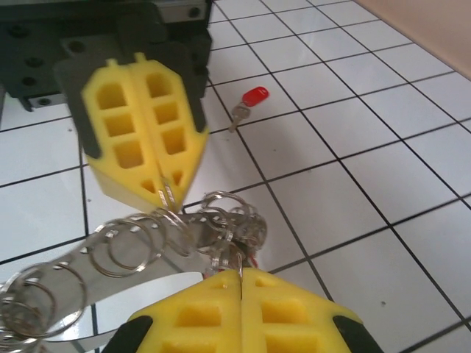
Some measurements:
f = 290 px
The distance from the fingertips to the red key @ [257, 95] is 375mm.
